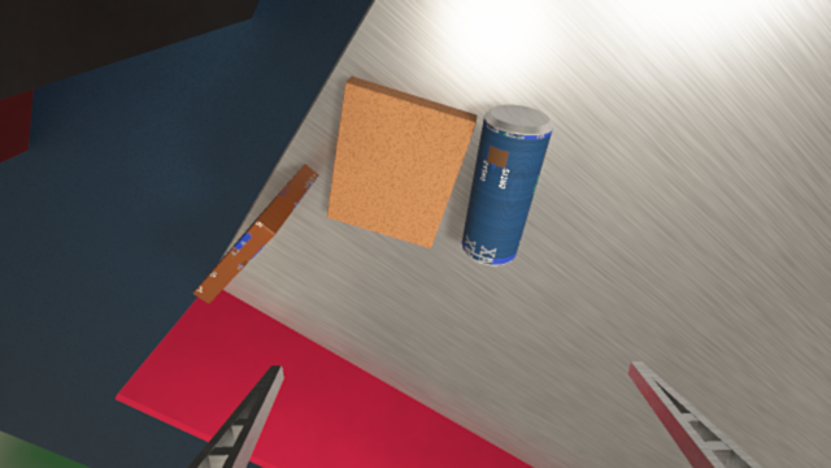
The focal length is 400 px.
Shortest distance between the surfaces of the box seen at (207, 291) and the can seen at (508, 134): 14.9 centimetres
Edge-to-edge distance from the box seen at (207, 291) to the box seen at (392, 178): 1.8 centimetres
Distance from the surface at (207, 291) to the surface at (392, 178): 20.3 centimetres
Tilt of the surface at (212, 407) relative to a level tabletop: 90°
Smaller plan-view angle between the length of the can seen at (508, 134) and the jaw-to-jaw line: 85°
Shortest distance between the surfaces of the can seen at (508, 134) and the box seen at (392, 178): 0.6 centimetres
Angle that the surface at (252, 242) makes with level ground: 0°
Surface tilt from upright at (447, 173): 90°
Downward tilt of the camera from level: 53°
